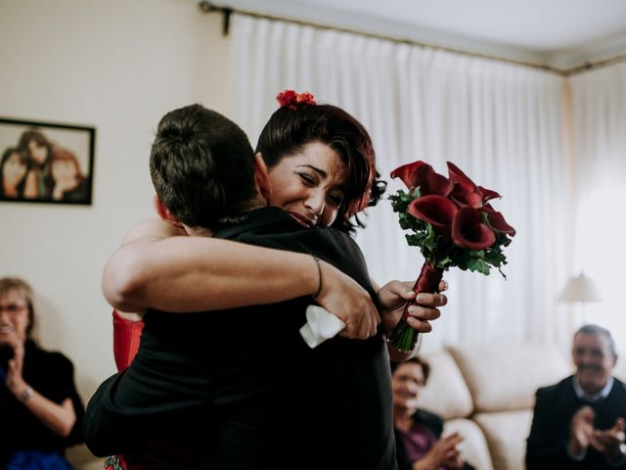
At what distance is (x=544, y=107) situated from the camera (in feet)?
15.5

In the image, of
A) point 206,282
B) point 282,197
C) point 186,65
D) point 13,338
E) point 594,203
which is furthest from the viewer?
point 594,203

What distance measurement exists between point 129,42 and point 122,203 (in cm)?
92

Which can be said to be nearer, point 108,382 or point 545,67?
point 108,382

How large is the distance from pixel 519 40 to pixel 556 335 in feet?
7.60

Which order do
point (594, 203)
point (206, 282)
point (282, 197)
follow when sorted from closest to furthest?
point (206, 282) < point (282, 197) < point (594, 203)

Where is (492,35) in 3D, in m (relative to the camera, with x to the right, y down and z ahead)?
(1.33, -1.47, 4.41)

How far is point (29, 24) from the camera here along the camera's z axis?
3.18m

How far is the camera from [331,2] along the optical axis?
379 centimetres

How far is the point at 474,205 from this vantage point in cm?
97

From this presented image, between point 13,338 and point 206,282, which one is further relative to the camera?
point 13,338

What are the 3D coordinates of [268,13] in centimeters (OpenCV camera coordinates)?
(-28, -138, 372)

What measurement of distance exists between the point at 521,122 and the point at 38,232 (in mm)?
3494

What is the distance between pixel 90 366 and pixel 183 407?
271 centimetres

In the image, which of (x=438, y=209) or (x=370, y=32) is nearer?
(x=438, y=209)

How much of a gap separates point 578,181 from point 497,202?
0.91m

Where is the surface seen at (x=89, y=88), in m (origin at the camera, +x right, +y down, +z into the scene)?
(-1.23, -0.81, 3.29)

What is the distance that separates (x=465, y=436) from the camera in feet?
11.5

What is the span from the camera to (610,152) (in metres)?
4.51

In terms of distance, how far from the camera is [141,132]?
11.2 ft

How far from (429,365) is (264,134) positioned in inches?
95.1

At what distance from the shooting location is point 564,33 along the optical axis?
4383mm

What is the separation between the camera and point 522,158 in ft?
15.0
